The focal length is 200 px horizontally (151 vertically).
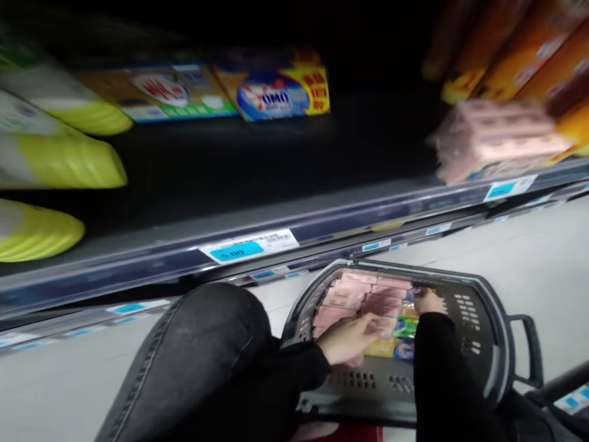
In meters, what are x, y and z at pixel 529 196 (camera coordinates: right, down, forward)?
(0.554, -0.079, 0.315)

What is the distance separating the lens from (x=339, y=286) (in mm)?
589

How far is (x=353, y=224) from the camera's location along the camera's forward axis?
220 mm

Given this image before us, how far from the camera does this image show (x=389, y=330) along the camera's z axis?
0.502 m

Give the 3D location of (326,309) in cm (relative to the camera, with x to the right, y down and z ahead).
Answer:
(8.9, 33.4, 57.5)

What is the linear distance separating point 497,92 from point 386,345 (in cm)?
80.7

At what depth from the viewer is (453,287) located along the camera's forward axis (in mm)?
468

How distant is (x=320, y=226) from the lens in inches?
8.53

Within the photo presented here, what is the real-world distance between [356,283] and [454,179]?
513mm

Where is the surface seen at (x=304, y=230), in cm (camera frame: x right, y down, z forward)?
(1.1, 1.3, 22.0)

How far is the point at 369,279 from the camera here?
1.894 ft

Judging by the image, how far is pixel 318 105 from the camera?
0.259 m

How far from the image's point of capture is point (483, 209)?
434 millimetres

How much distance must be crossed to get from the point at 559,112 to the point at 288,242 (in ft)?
1.163

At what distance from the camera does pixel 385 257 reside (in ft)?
2.814

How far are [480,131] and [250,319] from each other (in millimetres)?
450

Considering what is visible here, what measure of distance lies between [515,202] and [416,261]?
61.1 cm

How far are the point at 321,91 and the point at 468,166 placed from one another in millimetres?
211
